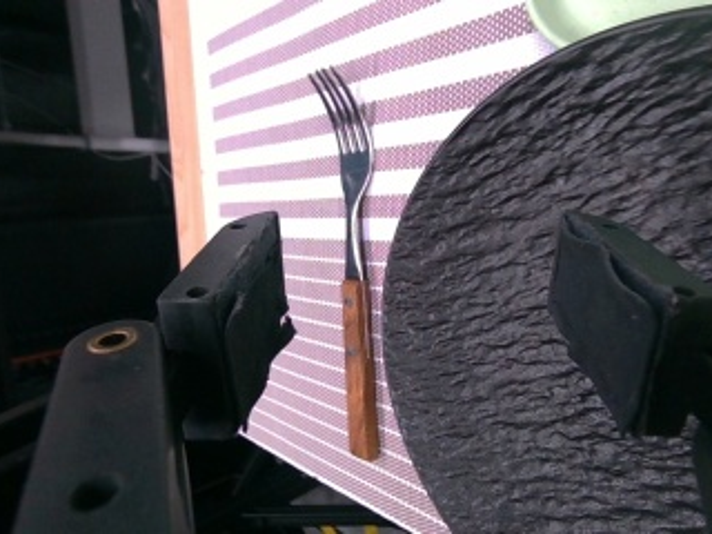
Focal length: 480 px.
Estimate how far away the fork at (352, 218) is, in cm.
25.6
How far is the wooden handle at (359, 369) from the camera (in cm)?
26.2
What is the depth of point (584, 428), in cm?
16.9
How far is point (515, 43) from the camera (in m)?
0.181
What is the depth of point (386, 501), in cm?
26.5
